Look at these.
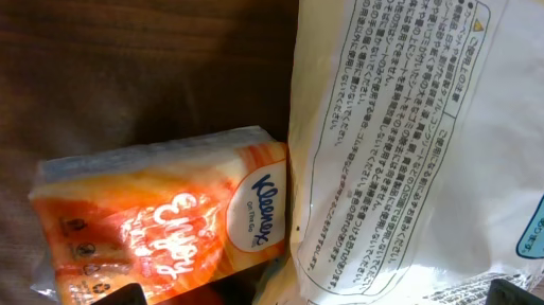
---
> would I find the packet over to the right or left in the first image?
Left
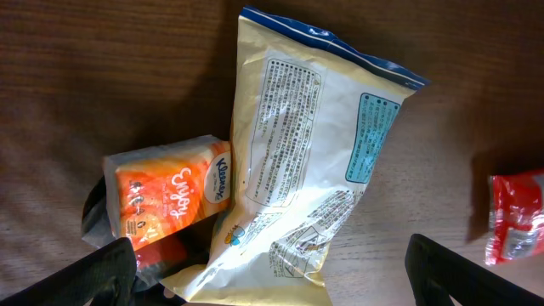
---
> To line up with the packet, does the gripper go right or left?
Right
